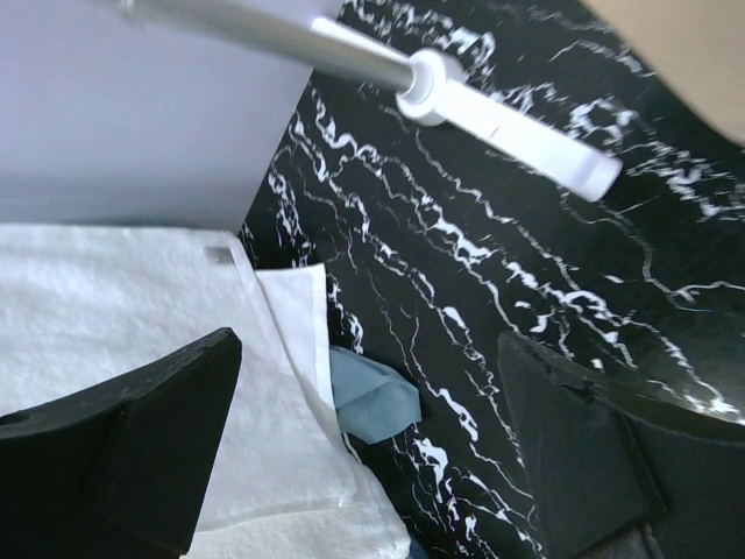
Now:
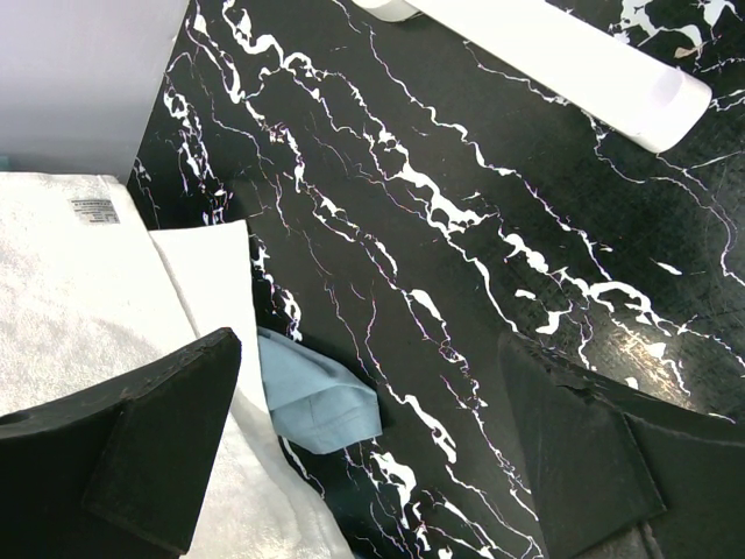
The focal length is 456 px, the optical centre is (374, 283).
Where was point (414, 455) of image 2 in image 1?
[446, 438]
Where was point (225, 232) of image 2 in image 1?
[307, 272]
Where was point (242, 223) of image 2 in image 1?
[321, 265]
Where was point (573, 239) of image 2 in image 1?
[551, 263]
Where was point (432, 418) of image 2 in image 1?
[459, 406]
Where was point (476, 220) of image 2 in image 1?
[488, 254]
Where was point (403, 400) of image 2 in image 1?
[438, 393]
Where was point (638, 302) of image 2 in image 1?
[597, 304]
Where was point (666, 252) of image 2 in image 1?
[611, 268]
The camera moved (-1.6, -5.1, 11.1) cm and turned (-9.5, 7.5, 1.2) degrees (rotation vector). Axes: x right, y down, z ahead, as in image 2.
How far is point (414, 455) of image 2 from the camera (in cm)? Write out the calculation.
In image 1: (446, 438)
Lens distortion: small
Without the rotation = (446, 438) rotated by (9.5, -7.5, -1.2) degrees = (386, 355)
Disparity in y = 355 - 455 = -100 px
Pixels from centre = 355 - 283 = 72 px
Depth = (focal length * move down - pixels from centre * move ahead) / disparity = (456 * (-5.1) - 72 * 11.1) / (-100) = (-2325.6 - 799.2) / (-100) = -3124.8 / (-100) = 31.2 cm
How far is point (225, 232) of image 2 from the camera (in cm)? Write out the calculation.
In image 1: (307, 272)
Lens distortion: small
Without the rotation = (307, 272) rotated by (9.5, -7.5, -1.2) degrees = (241, 196)
Disparity in y = 196 - 232 = -36 px
Pixels from centre = 196 - 283 = -87 px
Depth = (focal length * move down - pixels from centre * move ahead) / disparity = (456 * (-5.1) - (-87) * 11.1) / (-36) = (-2325.6 - (-965.7)) / (-36) = -1359.9 / (-36) = 37.8 cm
